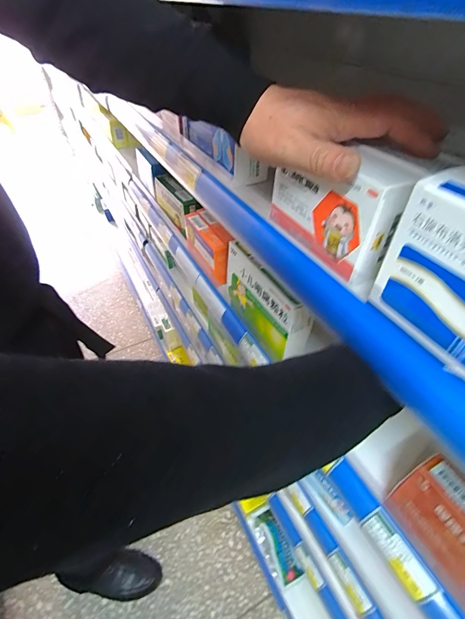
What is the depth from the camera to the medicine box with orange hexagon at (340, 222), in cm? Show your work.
Edge pixels: (413, 157), (349, 288)
Real size across the line of sight ≈ 12.4 cm
Size in the image = √((413 - 349)² + (288 - 157)²) = 146 px
Focal length ≈ 330 px
Distance = focal length · real size / size in the image = 330 · 12.4 / 146 = 28.0 cm
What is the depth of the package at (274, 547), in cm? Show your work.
Edge pixels: (258, 512), (294, 583)
Real size across the line of sight ≈ 18.5 cm
Size in the image = √((294 - 258)² + (583 - 512)²) = 80 px
Distance = focal length · real size / size in the image = 330 · 18.5 / 80 = 76.3 cm
